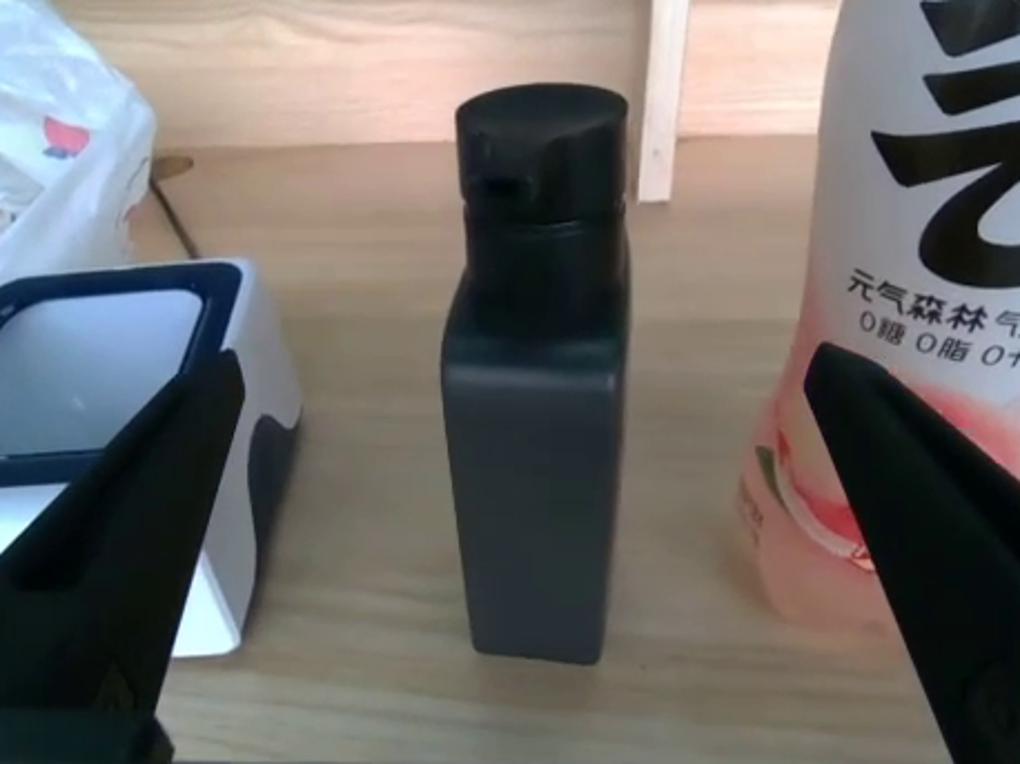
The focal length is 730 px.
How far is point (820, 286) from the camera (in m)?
0.148
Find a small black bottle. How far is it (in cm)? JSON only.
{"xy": [537, 402], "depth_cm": 13.4}
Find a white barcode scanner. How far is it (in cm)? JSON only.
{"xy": [67, 446], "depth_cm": 19.3}
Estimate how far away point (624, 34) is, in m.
0.455
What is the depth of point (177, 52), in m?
0.507
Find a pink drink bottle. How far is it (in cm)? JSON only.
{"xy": [958, 335], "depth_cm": 12.8}
